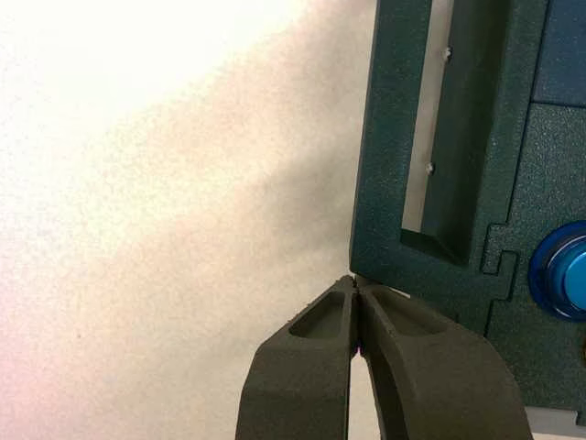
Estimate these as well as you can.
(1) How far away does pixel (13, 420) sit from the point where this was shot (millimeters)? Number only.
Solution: 262
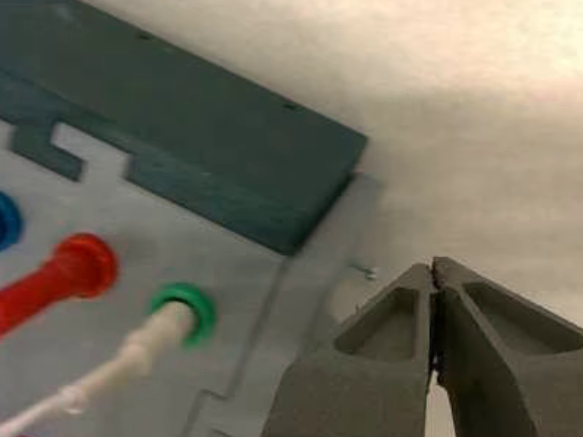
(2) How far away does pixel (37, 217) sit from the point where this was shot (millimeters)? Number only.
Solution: 143
